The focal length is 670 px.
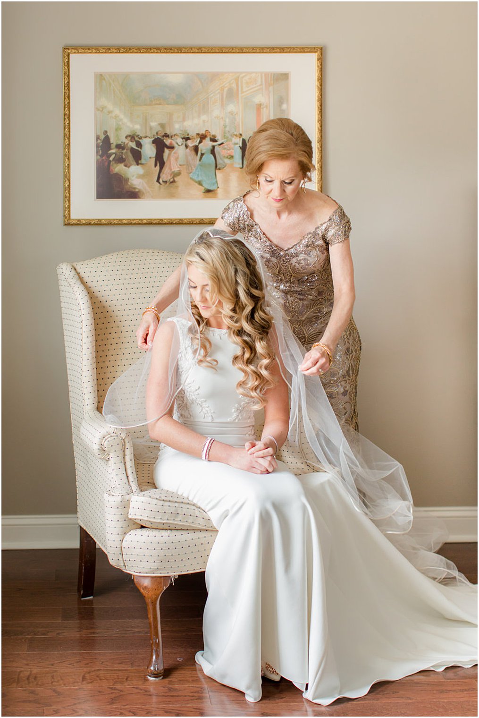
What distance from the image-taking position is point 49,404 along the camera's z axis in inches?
137

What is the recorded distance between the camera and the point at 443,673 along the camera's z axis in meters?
2.29

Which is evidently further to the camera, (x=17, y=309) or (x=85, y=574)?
(x=17, y=309)

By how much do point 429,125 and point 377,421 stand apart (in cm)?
154

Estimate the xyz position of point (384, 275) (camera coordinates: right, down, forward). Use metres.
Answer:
(0.75, -0.44, 3.50)

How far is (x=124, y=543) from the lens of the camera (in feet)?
7.20

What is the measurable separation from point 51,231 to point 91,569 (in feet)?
5.41

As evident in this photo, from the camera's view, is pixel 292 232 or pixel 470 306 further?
pixel 470 306

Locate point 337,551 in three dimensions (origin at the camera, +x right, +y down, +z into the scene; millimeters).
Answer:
(333, 651, 2287)

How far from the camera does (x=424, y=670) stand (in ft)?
7.55

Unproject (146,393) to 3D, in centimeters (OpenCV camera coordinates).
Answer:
(-34, 13, 246)

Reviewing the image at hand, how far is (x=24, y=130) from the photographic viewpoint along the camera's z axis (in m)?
3.32

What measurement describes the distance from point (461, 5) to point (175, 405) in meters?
2.53

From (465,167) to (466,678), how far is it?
242cm

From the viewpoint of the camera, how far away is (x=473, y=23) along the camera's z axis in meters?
3.40

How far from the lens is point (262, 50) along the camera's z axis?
330cm

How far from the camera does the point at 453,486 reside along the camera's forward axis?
143 inches

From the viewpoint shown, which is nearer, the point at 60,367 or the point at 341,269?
the point at 341,269

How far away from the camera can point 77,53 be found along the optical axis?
3.26 metres

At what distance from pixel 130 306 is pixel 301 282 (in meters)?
0.80

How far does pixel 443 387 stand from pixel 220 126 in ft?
5.82
